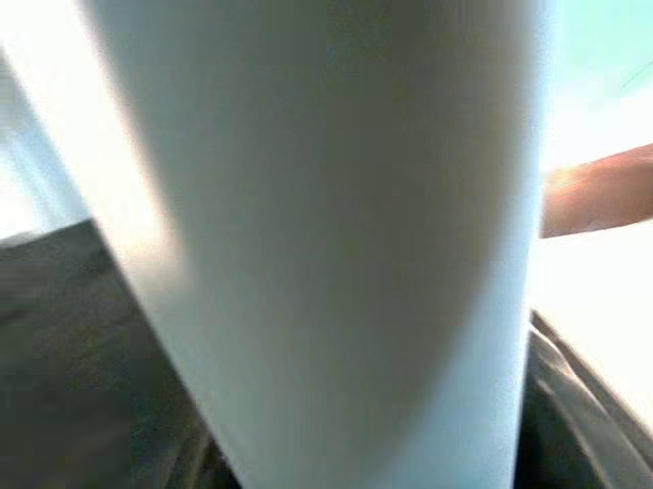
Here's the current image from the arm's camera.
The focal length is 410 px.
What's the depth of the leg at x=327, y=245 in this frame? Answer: 2 inches
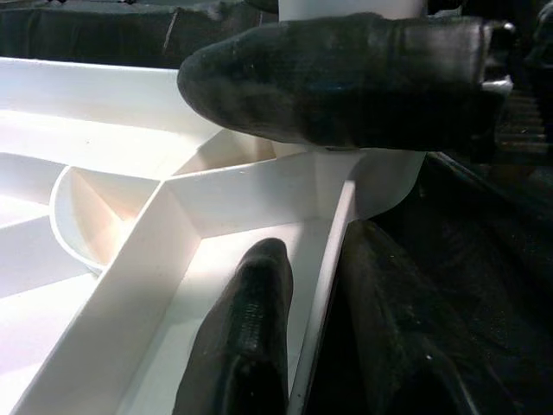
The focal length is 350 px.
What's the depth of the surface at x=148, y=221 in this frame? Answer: 5 inches
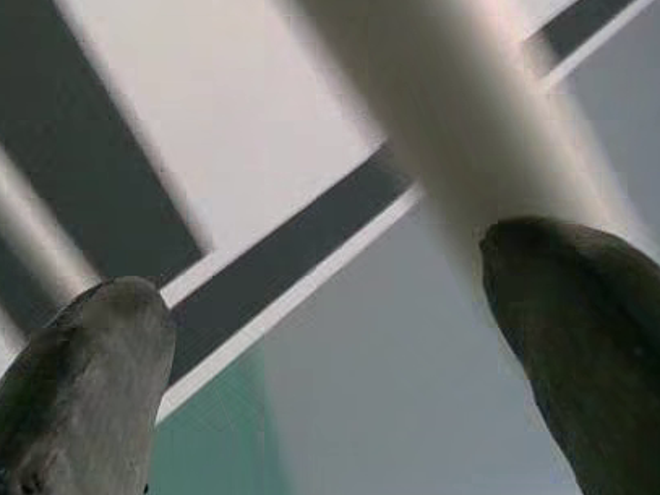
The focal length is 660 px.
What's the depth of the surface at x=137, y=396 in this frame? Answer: 3 inches
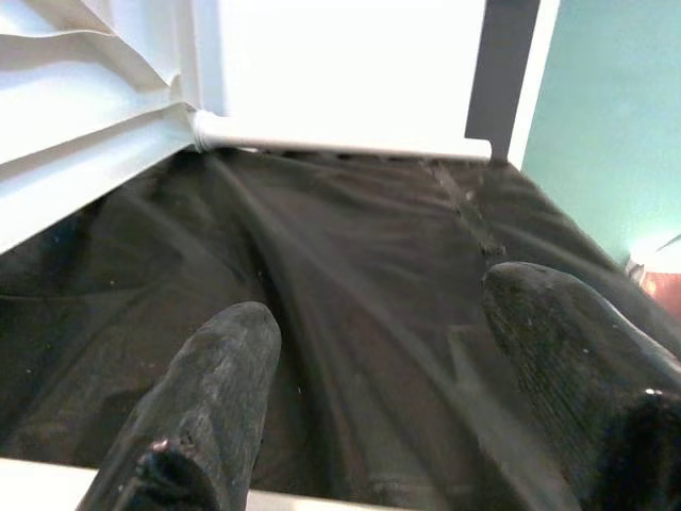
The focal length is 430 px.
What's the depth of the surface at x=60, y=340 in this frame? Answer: 9 inches
